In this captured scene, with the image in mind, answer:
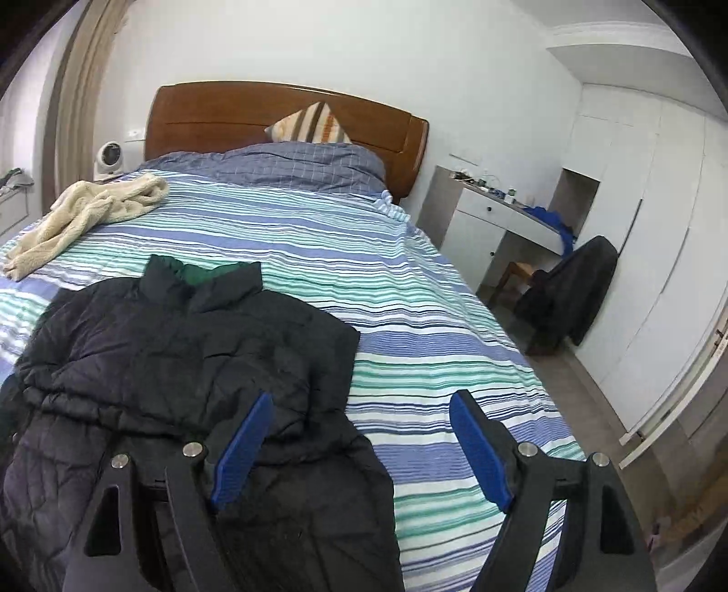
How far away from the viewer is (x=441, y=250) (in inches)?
65.63

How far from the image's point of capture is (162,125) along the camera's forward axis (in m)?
1.13

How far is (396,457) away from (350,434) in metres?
0.07

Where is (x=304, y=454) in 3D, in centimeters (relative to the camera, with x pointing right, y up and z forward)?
(-5.1, -13.2, 23.9)

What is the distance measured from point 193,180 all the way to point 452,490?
140.0 centimetres

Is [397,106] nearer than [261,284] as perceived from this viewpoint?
No

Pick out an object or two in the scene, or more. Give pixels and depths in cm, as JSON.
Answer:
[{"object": "wooden headboard", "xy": [218, 119], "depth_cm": 123.0}, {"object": "striped pillow", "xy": [314, 122], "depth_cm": 130.8}, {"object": "striped sheet", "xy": [432, 363], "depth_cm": 43.4}, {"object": "checked duvet", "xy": [290, 163], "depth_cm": 124.1}]

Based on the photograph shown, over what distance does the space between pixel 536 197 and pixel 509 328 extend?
4.067ft

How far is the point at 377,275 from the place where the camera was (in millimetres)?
639

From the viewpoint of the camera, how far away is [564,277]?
4.323ft

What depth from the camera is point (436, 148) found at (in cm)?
167.6

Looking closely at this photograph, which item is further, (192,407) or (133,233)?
(133,233)

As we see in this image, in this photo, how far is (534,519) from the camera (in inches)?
1.64

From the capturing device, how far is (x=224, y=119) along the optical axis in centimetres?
124.3

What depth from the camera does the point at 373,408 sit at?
33.8cm

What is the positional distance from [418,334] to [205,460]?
0.45 meters

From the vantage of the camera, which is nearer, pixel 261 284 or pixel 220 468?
pixel 220 468

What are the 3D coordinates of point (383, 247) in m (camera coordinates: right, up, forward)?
(0.076, 0.206, 0.824)
